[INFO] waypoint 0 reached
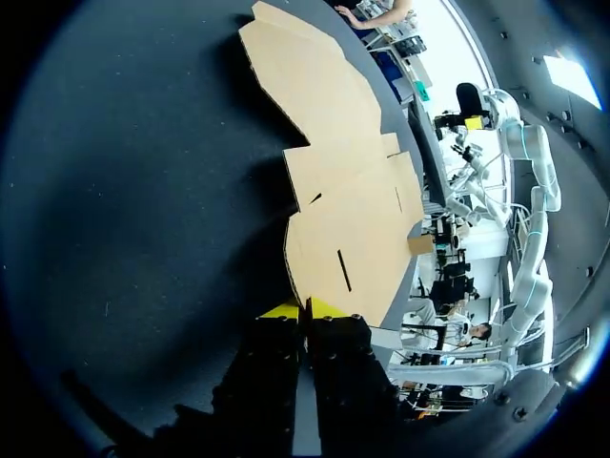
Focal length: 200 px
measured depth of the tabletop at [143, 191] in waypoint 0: 0.07 m
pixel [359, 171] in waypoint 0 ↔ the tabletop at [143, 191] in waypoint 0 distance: 0.19 m
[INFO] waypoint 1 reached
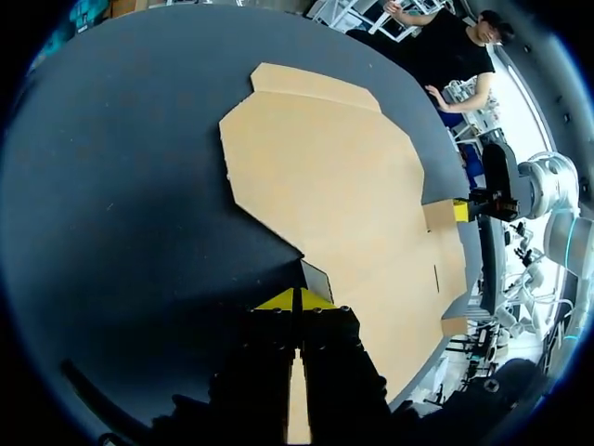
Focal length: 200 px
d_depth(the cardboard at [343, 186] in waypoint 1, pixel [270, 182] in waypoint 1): 0.03 m
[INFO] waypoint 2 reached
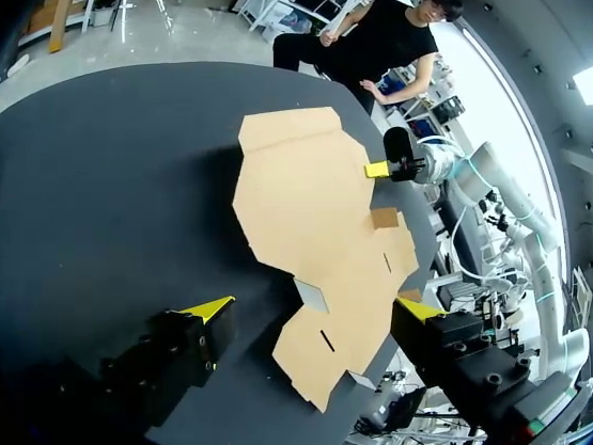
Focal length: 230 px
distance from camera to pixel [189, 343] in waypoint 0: 0.07 m
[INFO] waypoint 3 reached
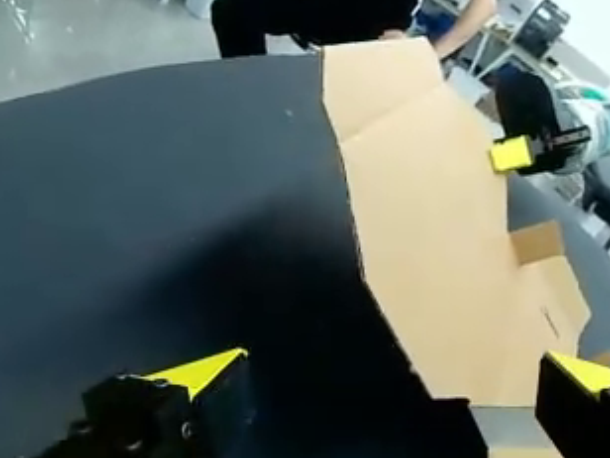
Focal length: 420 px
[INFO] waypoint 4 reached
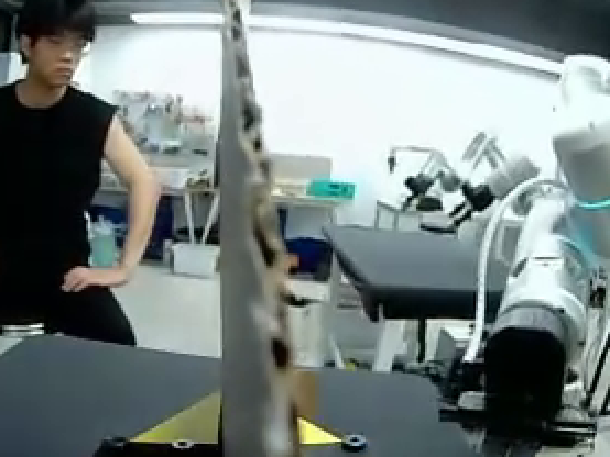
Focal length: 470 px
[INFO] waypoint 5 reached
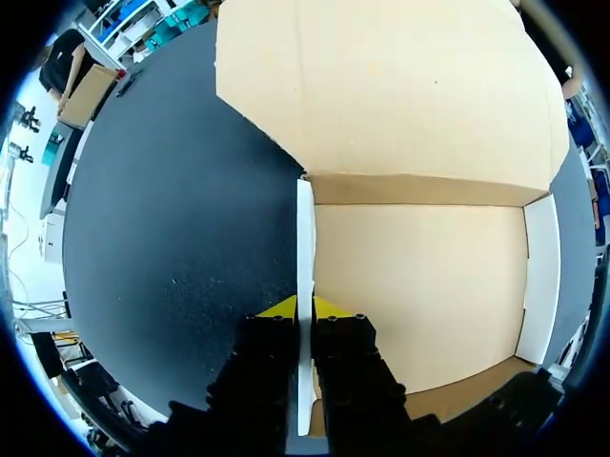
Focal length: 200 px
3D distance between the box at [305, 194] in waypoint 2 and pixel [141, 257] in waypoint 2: 0.20 m
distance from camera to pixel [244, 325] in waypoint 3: 0.27 m
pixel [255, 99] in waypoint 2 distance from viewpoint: 0.38 m
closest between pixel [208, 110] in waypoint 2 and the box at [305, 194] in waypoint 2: The box at [305, 194] in waypoint 2
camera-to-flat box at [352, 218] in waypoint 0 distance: 0.18 m
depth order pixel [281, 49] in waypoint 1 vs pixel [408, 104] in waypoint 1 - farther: Pixel [408, 104] in waypoint 1
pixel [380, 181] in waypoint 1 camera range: 0.19 m
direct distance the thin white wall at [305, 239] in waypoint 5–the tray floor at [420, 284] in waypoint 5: 0.08 m
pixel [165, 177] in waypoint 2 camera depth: 0.23 m
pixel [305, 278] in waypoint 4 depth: 4.49 m
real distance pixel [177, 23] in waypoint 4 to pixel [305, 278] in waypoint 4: 3.16 m
